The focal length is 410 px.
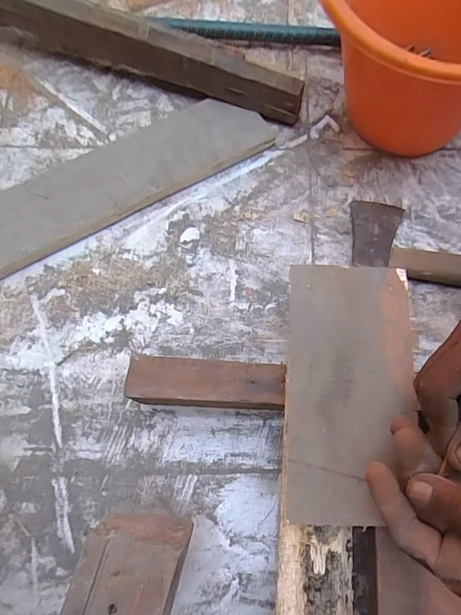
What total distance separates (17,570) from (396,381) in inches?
15.18

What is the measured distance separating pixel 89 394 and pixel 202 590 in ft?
0.74

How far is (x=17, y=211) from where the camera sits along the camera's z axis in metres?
0.53

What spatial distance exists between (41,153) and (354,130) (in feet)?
1.32

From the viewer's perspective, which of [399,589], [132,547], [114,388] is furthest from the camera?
[114,388]

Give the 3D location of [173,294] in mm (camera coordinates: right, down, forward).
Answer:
(-60, -12, 487)

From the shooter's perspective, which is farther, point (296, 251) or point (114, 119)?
point (114, 119)

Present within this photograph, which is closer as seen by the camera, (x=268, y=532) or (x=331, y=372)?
(x=331, y=372)

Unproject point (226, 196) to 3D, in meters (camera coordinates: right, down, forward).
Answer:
(0.001, -0.135, 0.534)

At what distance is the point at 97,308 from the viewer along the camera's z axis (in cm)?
48.9

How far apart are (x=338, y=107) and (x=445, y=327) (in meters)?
0.33

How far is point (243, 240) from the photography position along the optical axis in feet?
1.66

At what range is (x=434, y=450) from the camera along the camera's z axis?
9.40 inches

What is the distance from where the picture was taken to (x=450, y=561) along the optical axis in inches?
7.88

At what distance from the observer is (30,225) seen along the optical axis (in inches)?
20.51

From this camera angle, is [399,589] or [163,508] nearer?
[399,589]

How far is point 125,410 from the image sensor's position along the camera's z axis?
442 mm

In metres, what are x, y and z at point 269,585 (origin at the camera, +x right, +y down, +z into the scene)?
(0.038, 0.262, 0.361)

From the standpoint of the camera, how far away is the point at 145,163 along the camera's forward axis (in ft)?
1.77

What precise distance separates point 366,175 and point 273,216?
0.431 ft

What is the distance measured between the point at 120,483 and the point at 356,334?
276 mm

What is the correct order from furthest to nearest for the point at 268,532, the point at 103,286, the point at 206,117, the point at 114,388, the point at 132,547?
the point at 206,117
the point at 103,286
the point at 114,388
the point at 268,532
the point at 132,547

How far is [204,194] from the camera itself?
0.54m
